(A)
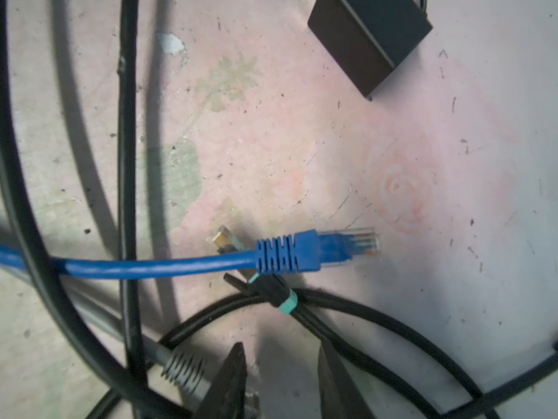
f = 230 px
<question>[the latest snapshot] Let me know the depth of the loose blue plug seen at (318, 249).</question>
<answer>~7.9 cm</answer>
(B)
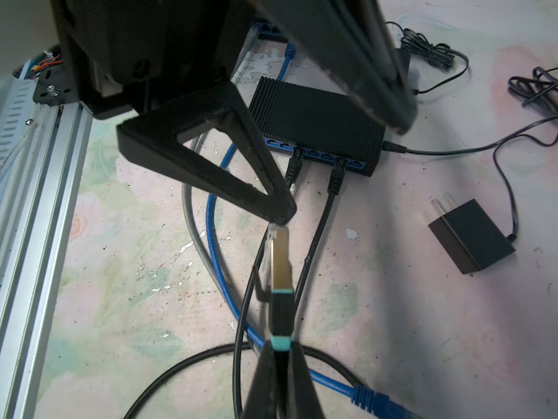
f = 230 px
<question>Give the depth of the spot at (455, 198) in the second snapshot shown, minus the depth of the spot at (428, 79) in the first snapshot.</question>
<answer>8.3 cm</answer>
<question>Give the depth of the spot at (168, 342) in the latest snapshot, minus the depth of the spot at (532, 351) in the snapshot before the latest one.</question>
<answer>6.4 cm</answer>
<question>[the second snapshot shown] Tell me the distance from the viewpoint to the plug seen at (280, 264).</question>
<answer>~8.7 cm</answer>
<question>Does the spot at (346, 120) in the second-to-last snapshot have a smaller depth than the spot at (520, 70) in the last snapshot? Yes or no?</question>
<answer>Yes</answer>
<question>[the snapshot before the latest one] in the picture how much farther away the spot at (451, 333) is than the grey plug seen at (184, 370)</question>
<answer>~4.7 cm</answer>
